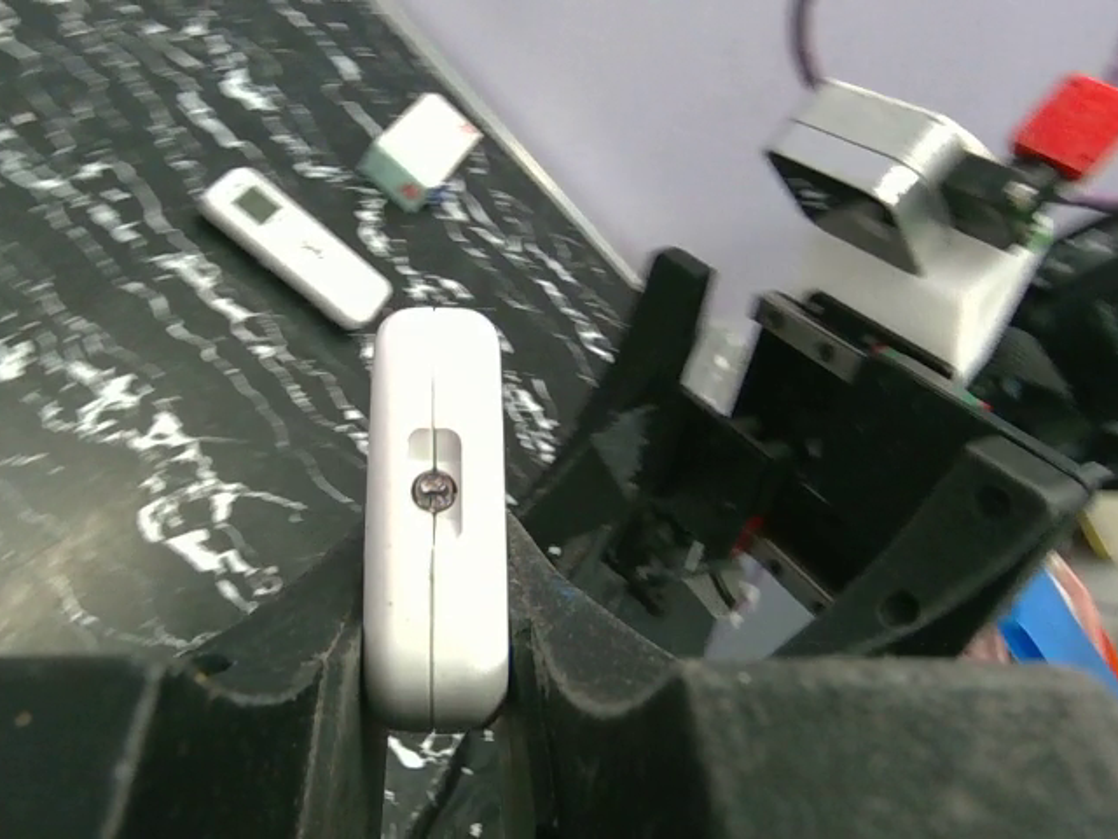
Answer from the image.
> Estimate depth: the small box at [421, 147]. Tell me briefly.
The camera is separated from the small box at [421, 147] by 617 mm.
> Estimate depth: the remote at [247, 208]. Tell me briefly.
The camera is separated from the remote at [247, 208] by 495 mm.
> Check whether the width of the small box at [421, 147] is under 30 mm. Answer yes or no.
no
